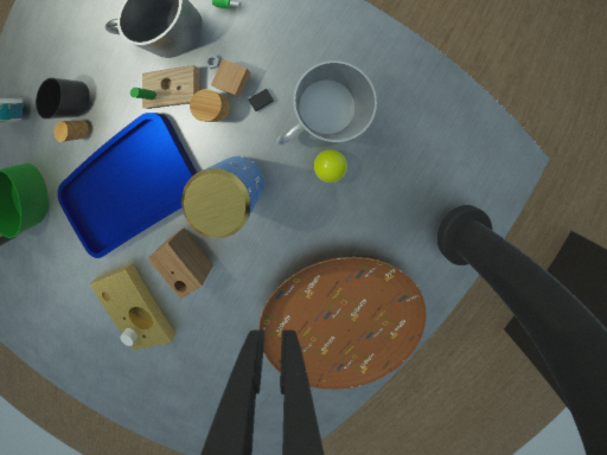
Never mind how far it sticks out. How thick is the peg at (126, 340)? 24 mm
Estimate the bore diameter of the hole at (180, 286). 17 mm
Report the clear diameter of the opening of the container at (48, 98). 54 mm
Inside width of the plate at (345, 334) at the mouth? 255 mm
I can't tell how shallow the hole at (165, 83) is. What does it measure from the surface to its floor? 13 mm
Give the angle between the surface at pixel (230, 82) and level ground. 0°
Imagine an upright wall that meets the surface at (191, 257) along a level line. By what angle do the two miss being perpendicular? 90°
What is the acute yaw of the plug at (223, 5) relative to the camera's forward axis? 72°
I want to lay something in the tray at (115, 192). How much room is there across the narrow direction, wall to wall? 116 mm
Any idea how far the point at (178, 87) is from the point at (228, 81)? 68 mm
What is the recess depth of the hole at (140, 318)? 22 mm
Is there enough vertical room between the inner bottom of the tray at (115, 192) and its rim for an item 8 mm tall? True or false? true
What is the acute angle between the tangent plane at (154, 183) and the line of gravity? 90°
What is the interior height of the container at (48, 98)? 60 mm
